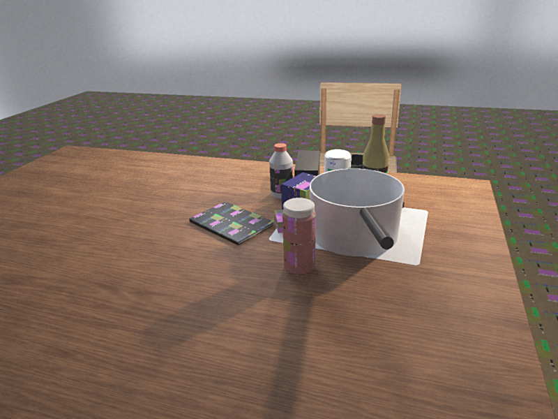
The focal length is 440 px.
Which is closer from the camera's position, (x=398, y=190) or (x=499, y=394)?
(x=499, y=394)

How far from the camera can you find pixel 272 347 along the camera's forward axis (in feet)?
2.266

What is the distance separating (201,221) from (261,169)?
1.204ft

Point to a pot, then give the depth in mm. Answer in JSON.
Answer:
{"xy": [348, 221], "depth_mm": 874}

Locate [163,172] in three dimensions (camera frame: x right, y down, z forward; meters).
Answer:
(-0.356, -0.115, 1.357)

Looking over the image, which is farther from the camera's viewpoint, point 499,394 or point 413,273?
point 413,273

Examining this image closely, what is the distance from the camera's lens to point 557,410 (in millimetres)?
1508

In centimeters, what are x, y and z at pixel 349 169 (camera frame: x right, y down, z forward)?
(16.4, -9.4, 102.9)

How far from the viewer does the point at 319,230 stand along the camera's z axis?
36.61 inches

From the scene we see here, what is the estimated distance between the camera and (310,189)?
934 mm

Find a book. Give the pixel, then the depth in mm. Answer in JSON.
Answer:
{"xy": [231, 223], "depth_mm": 1035}

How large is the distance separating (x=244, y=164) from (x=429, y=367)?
35.40 inches

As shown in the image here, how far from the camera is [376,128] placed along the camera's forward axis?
3.281 ft

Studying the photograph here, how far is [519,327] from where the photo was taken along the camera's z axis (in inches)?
28.07

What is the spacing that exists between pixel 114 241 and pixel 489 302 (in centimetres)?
78.1

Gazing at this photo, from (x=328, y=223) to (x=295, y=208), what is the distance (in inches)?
4.89

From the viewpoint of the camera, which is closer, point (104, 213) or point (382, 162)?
point (382, 162)

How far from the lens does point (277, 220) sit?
0.999 metres

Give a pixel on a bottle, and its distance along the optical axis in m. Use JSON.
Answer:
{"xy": [280, 169], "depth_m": 1.127}

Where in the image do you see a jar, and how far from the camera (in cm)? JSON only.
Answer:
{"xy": [299, 235], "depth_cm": 81.2}

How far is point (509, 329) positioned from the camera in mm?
708
